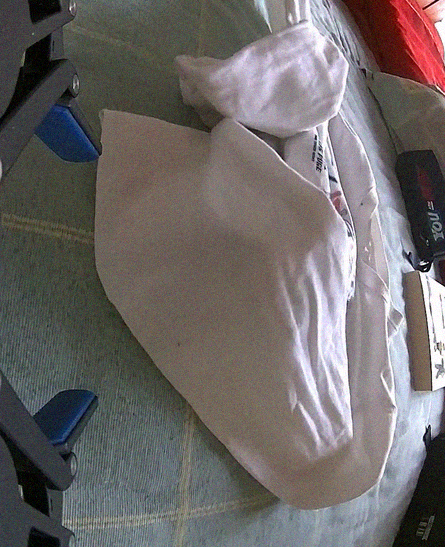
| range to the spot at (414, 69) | 75.4 centimetres |
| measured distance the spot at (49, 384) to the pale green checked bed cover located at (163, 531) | 11.6 centimetres |
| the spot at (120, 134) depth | 19.1 centimetres |
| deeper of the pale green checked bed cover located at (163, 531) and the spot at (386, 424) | the spot at (386, 424) |
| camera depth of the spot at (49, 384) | 15.6 centimetres |
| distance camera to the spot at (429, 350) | 47.0 centimetres |
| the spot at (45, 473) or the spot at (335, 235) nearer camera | the spot at (45, 473) |
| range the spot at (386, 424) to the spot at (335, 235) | 21.1 centimetres |
